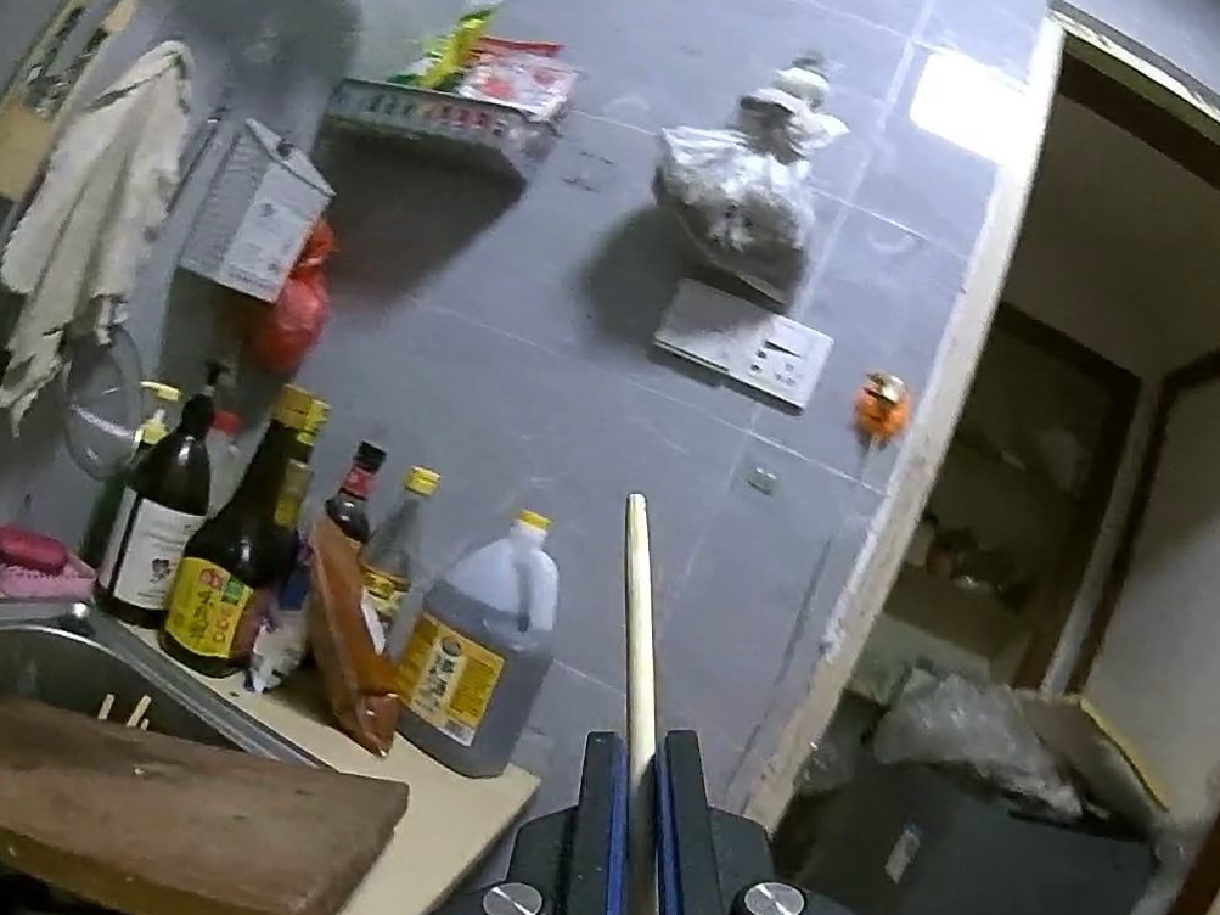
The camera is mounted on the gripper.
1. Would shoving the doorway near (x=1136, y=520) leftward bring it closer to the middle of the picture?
yes
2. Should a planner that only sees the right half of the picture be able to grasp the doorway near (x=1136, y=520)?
yes
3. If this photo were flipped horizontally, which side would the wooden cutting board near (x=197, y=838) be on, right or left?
right
